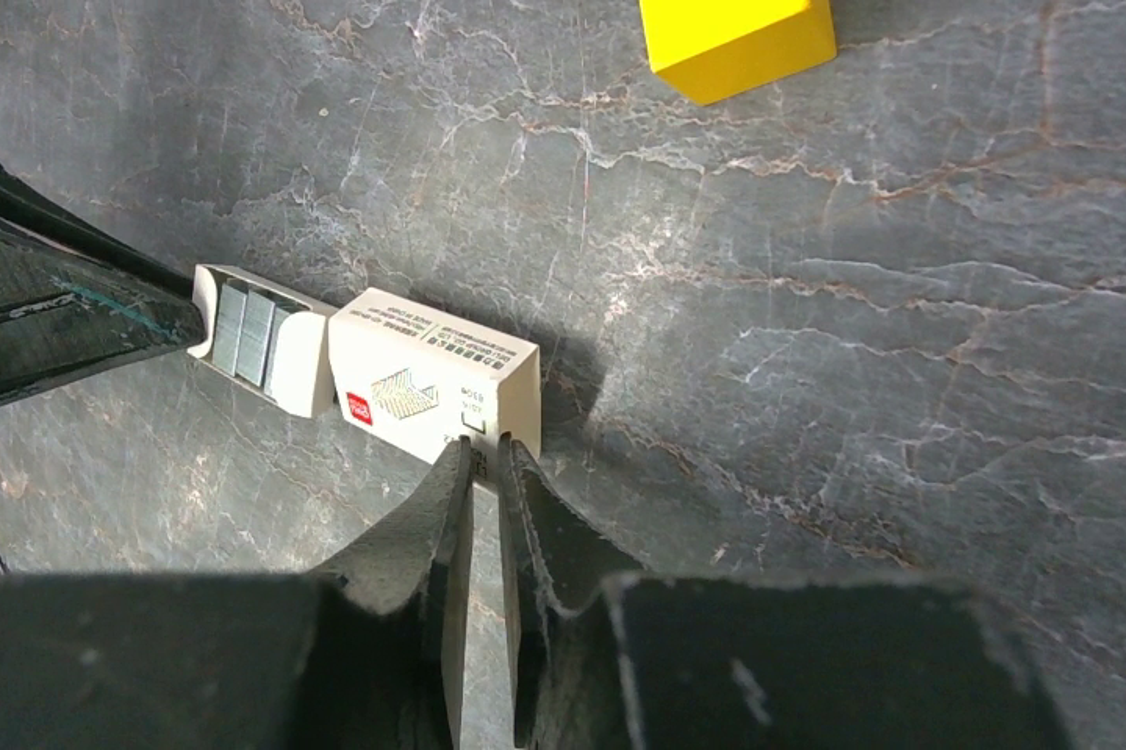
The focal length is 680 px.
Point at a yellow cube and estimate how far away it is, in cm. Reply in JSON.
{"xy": [727, 46], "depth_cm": 10.7}
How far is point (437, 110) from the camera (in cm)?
17.0
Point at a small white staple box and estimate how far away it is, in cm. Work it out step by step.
Position in the image: (438, 378)
Edge pixels: (411, 452), (458, 318)
Apparent span = √((458 − 411)² + (452 − 318)²) = 142 px
True span ≈ 3.3 cm
Depth = focal length × true span / apparent span = 680 × 3.3 / 142 = 15.8 cm
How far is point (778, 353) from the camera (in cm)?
12.8
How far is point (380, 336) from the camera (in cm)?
15.7
